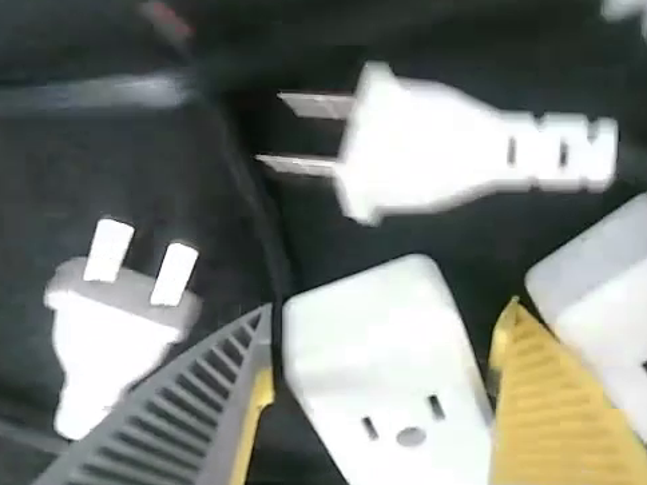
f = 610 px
<question>Estimate depth: pixel <265, 357>. Give it in millimetres.</question>
<answer>around 115 millimetres</answer>
<question>From this vantage point, how far off is the short plug at <118, 317>? Give it in millimetres.</question>
<answer>around 110 millimetres</answer>
<question>Depth of the long plug at <460, 155> from the viewer? Give it in millimetres.</question>
<answer>around 94 millimetres</answer>
<question>Would you say the white outlet socket at <385, 405> sits under 50 millimetres away from the camera? Return a boolean.</question>
<answer>false</answer>
<question>How far is pixel <261, 346> from me, looking through this camera? Give it in millimetres.</question>
<answer>around 112 millimetres</answer>
<question>What's the camera's distance to pixel <253, 76>? Give it in millimetres.</question>
<answer>around 107 millimetres</answer>
<question>Distance of the white outlet socket at <385, 405> relative to the short plug at <118, 317>? Give it in millimetres.</question>
<answer>around 50 millimetres</answer>
<question>Need depth of pixel <370, 230> from the camera. Give it in millimetres.</question>
<answer>around 117 millimetres</answer>
